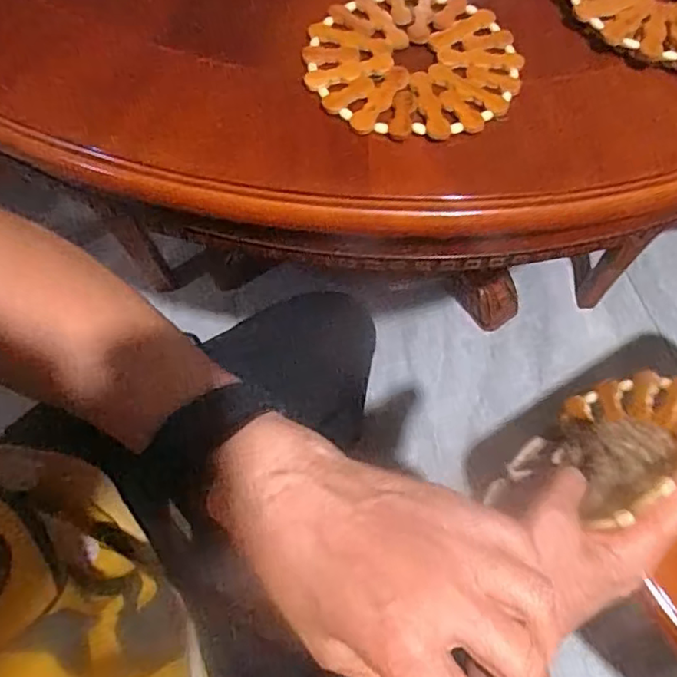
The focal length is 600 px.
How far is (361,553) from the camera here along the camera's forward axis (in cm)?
25.6

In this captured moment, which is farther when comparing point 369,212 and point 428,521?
point 369,212

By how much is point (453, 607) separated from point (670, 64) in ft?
1.373

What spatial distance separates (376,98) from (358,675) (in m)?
0.348

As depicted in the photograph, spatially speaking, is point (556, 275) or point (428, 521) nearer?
point (428, 521)

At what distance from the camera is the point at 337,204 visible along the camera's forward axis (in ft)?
1.296

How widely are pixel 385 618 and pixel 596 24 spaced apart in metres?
0.442

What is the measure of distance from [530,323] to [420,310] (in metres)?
0.209

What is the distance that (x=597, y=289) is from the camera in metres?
1.088

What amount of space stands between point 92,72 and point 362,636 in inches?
29.29

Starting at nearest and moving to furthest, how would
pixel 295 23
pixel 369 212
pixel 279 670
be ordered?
pixel 369 212 < pixel 279 670 < pixel 295 23

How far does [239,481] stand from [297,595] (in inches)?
2.06

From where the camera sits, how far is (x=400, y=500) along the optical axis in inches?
10.81

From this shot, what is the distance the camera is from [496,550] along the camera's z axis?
0.266m

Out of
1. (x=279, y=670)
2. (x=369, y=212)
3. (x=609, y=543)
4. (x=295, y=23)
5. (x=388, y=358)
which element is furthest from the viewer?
(x=388, y=358)

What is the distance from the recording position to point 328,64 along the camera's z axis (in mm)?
436

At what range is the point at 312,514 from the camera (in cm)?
26.8

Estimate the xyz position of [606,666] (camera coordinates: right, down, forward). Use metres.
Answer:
(0.415, 0.500, 0.933)

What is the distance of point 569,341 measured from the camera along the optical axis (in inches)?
42.44

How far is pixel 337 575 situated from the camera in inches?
10.05

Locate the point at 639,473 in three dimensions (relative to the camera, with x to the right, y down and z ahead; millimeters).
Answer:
(167, 74, 324)

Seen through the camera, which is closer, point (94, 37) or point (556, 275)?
point (94, 37)

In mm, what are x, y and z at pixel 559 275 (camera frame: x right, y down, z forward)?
(421, -121, 1096)
